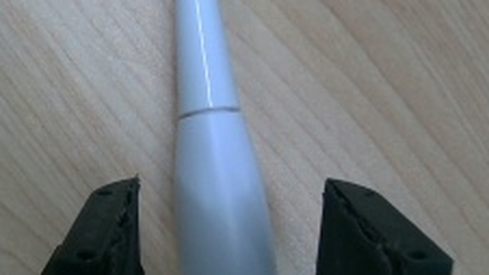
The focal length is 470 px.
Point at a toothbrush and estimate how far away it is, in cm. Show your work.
Pixel: (217, 228)
Endpoints: (175, 193), (261, 183)
Size in the image = sqrt((261 - 175)^2 + (193 - 183)^2) = 87 px
Actual size: about 1.8 cm
Distance = focal length * actual size / size in the image = 470 * 1.8 / 87 = 9.7 cm
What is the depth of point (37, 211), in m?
0.13
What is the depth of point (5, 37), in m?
0.13
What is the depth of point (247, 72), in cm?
13.2
